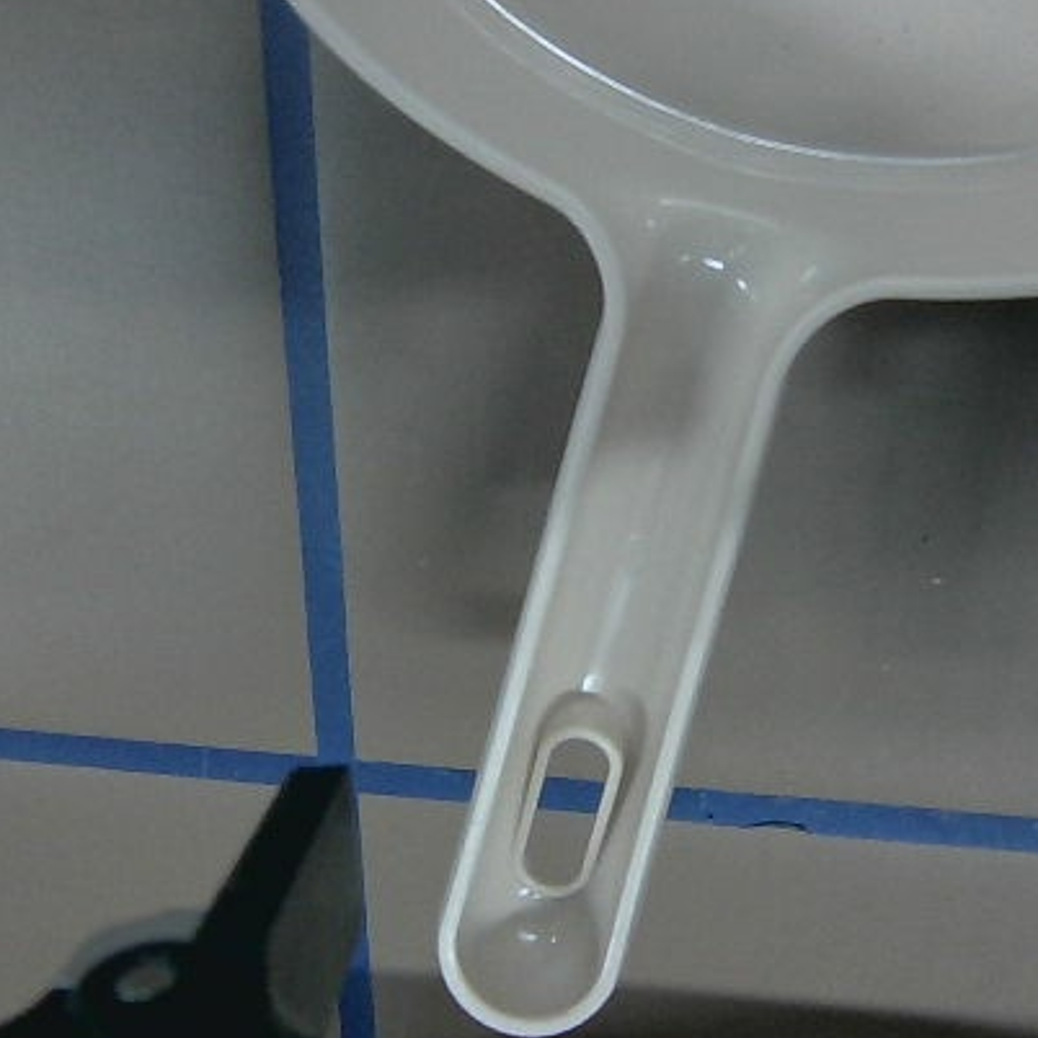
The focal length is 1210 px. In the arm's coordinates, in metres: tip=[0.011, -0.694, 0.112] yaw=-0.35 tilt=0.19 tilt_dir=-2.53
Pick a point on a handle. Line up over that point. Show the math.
Handle: at (708, 318)
Spot straight below the gripper: (749, 482)
Offset right in the picture: about -0.006 m
Offset up in the picture: about 0.045 m
Picture right, in the arm's axes = (cos(yaw), sin(yaw)) = (cos(-0.35), sin(-0.35)) = (0.939, -0.343)
Picture up, in the arm's axes = (-sin(yaw), cos(yaw)) = (0.343, 0.939)
Move = offset right * picture right + offset up * picture up = -0.006 * (0.939, -0.343) + 0.045 * (0.343, 0.939) = (0.010, 0.044) m
Goal = tip + move = (0.011, -0.694) + (0.010, 0.044) = (0.021, -0.650) m
Length of the move = sqrt(0.010^2 + 0.044^2) = 0.045 m
Lined up already (within 0.02 m)? 0.045 >= 0.02, so no
